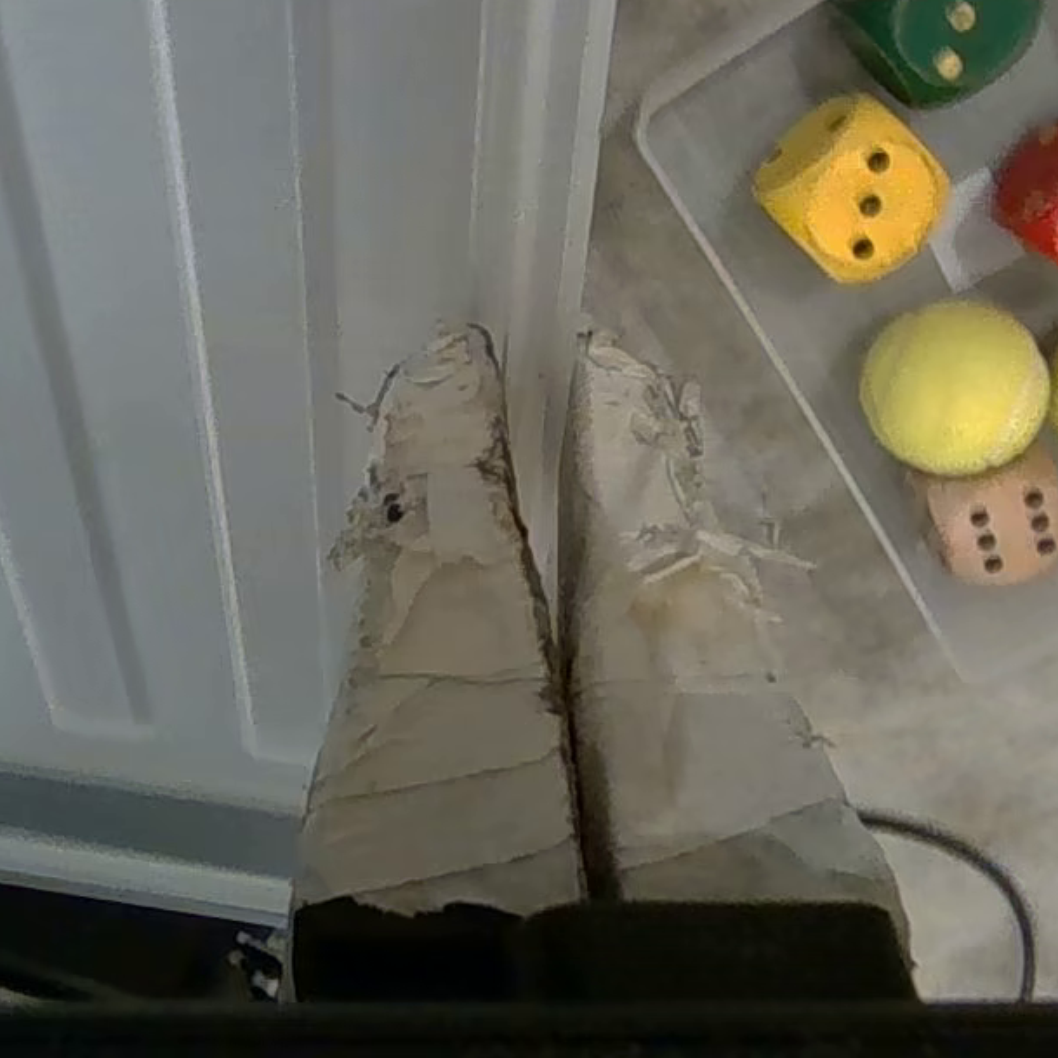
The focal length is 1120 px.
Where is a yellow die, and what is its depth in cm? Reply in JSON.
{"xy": [848, 183], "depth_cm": 37.0}
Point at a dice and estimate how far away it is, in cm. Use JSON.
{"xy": [940, 13], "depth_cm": 35.0}
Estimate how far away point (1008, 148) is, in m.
0.414
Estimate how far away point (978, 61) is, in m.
0.356
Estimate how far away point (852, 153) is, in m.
0.367
